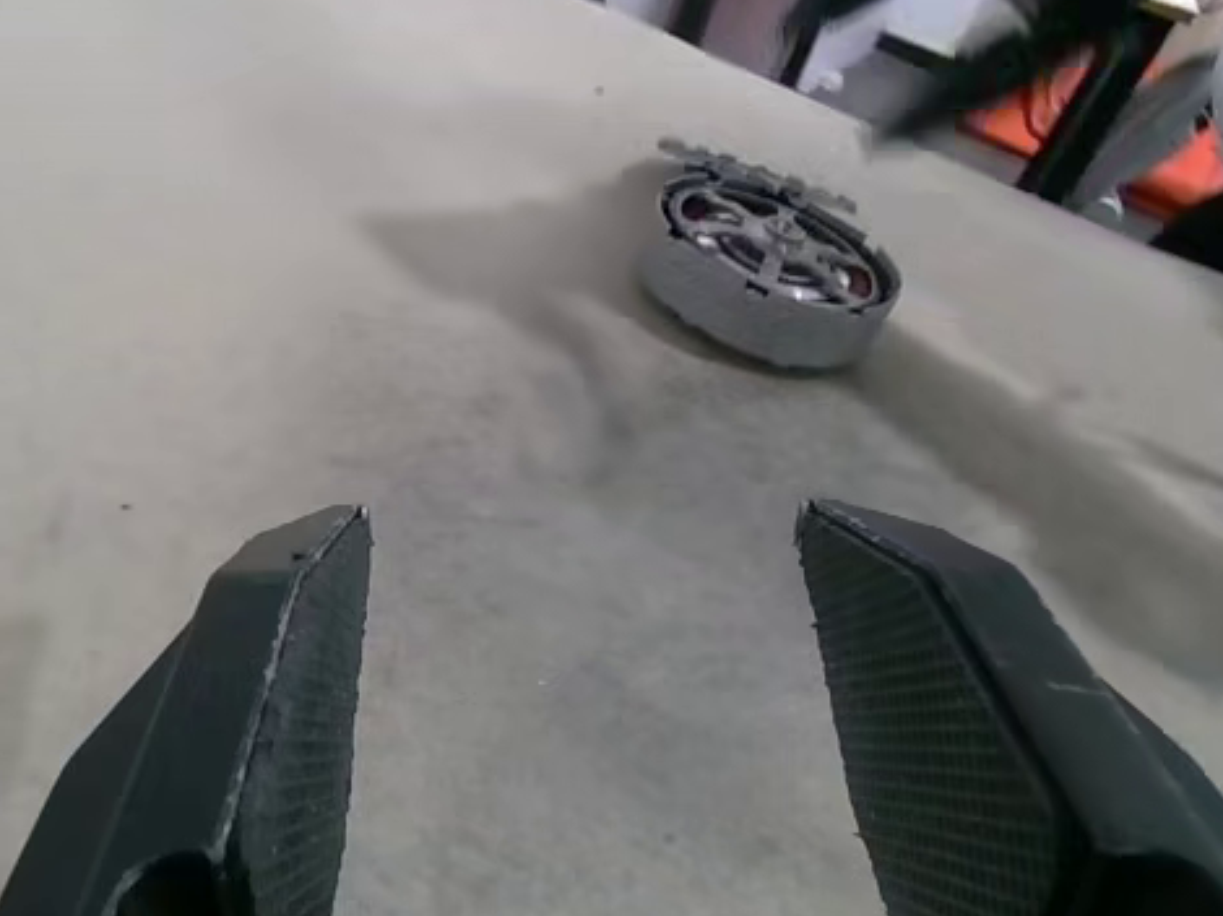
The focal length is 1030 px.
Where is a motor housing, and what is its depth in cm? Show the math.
Pixel: (768, 269)
Edge pixels: (668, 234), (892, 312)
Span in pixels = √((892 - 668)² + (312 - 234)²) = 237 px
Actual span ≈ 7.4 cm
Distance = focal length · actual span / span in pixels = 1030 · 7.4 / 237 = 32.2 cm
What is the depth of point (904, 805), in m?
0.081
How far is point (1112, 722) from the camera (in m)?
0.064
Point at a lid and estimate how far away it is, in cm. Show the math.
Pixel: (742, 167)
Edge pixels: (663, 196), (892, 273)
Span in pixels = √((892 - 663)² + (273 - 196)²) = 242 px
Actual span ≈ 8.0 cm
Distance = focal length · actual span / span in pixels = 1030 · 8.0 / 242 = 34.0 cm
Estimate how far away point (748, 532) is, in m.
0.259
